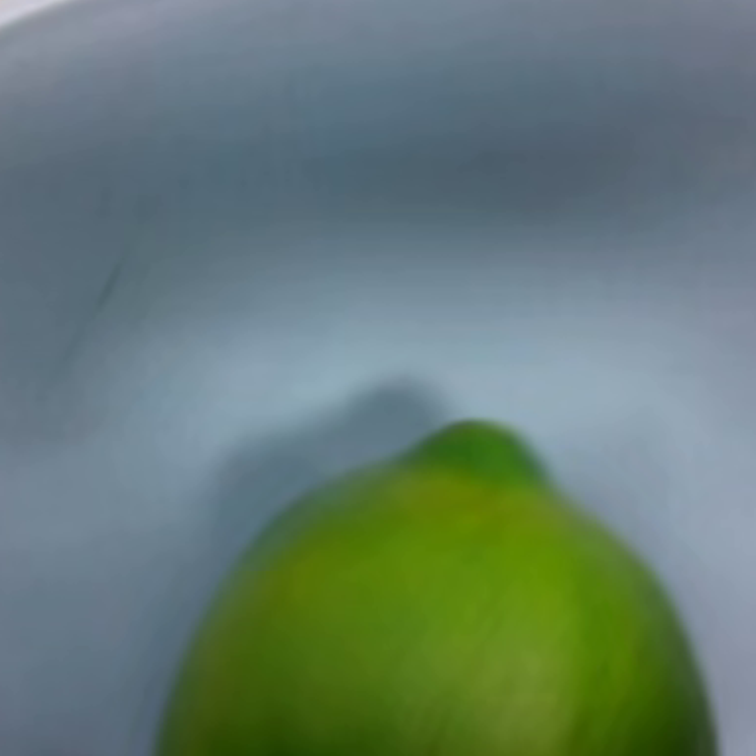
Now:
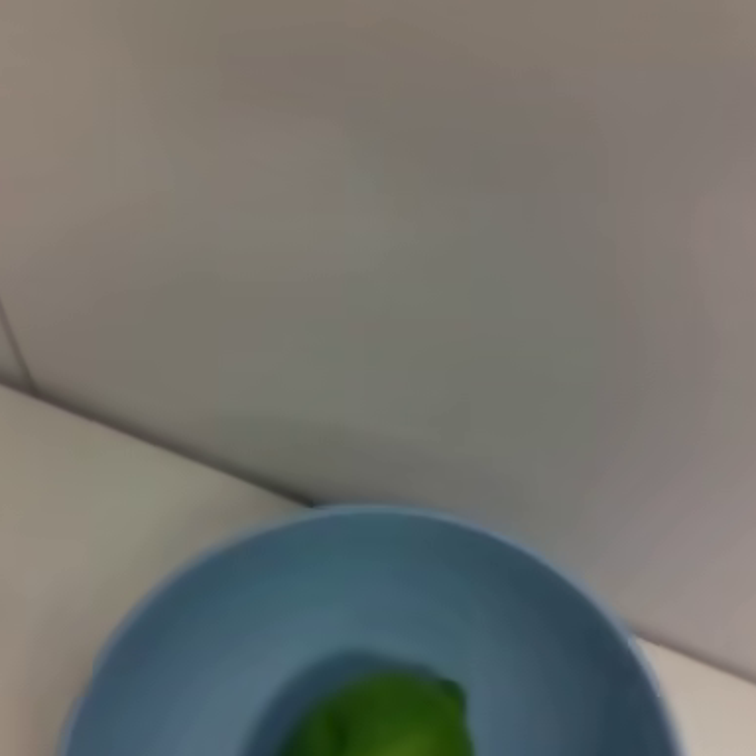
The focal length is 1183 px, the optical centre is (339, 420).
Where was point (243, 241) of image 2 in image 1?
out of view
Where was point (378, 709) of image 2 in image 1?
[328, 628]
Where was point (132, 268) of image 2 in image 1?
out of view
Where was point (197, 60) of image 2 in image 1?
out of view
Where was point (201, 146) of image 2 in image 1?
out of view
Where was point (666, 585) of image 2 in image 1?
out of view
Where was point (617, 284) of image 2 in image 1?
out of view
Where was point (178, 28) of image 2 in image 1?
out of view
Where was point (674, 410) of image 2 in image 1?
out of view
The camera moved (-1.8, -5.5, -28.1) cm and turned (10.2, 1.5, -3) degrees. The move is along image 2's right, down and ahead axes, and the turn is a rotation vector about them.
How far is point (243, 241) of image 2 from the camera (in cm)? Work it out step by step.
Same point in image 1: out of view, so can't triangulate
Depth by eye: about 36.6 cm
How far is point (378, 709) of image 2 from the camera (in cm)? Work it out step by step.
Same point in image 1: (328, 628)
Lens distortion: small
Without the rotation = (328, 628) rotated by (-10.2, -1.5, 3) degrees = (279, 853)
Parallax in y = 853 - 709 = 144 px
Pixels from centre = 853 - 420 = 433 px
Depth = (focal length * move down - pixels from centre * move ahead) / parallax = (1183 * (-5.5) - 433 * (-28.1)) / 144 = (-6506.5 - (-12167.3)) / 144 = 5660.8 / 144 = 39.3 cm
